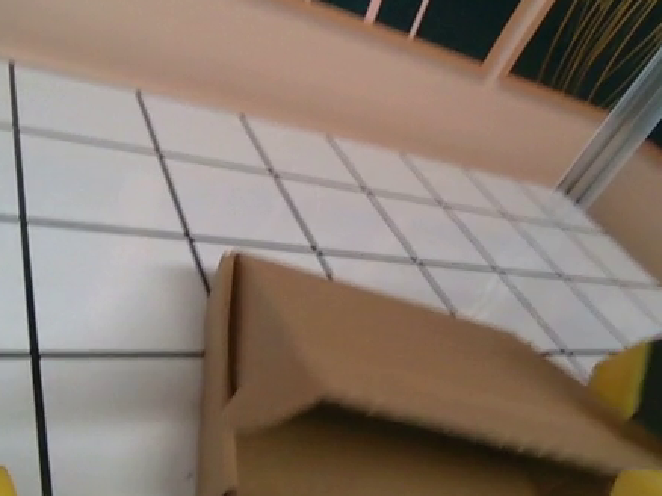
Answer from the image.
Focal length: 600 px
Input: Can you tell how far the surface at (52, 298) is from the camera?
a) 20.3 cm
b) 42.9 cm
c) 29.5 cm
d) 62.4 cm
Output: c) 29.5 cm
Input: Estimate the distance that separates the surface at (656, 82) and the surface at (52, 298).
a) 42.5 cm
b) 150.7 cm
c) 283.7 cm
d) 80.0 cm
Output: d) 80.0 cm
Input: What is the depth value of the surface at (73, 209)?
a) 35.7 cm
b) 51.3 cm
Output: a) 35.7 cm
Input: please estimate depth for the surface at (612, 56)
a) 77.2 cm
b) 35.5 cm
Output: a) 77.2 cm
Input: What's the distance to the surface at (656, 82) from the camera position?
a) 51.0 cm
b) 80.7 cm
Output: b) 80.7 cm
